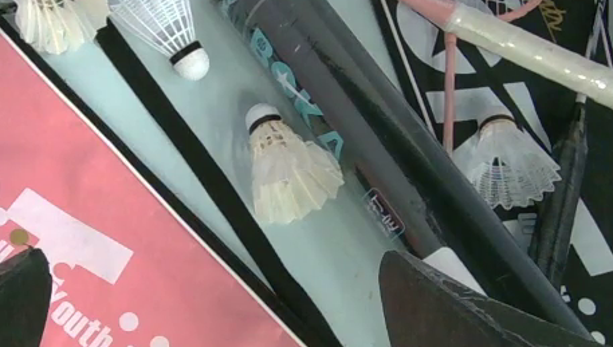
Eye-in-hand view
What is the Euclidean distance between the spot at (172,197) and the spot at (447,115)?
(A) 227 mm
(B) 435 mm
A
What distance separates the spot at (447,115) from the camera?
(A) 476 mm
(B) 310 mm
A
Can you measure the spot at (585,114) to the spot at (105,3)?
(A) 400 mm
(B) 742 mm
A
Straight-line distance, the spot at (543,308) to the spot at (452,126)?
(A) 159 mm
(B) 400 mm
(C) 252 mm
A
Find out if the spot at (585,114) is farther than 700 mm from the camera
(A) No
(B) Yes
A
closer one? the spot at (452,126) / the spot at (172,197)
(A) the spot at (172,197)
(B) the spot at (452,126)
A
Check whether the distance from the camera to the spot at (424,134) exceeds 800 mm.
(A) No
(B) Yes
A
